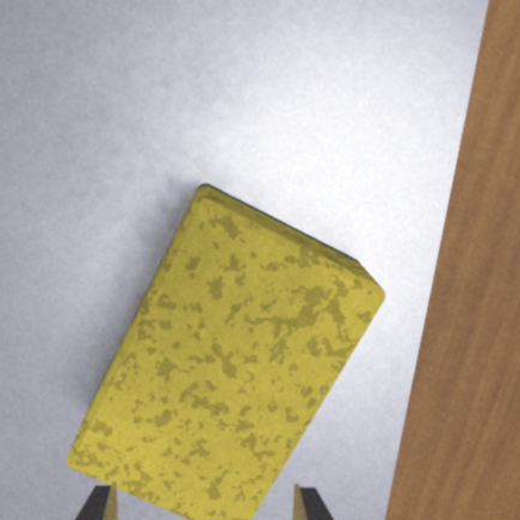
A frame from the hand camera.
To get my fingers lined up with point (125, 12), which way and how far do I move sideways (inches)?

left: 1.0 in

how far sideways is the sponge at (224, 363) from the tool tip
(Unit: inches)

right: 0.2 in

How far must the end effector move forward until its tips are level with the sponge at (224, 363) (inches)?

approx. 2.4 in

In the wrist camera's image, what's the vertical gap between the sponge at (224, 363) and the gripper's pointing direction (inches)?

up: 0.2 in

How far forward, along the gripper's axis, is point (125, 12) from the tips of the jaws (inches)?

approx. 3.9 in

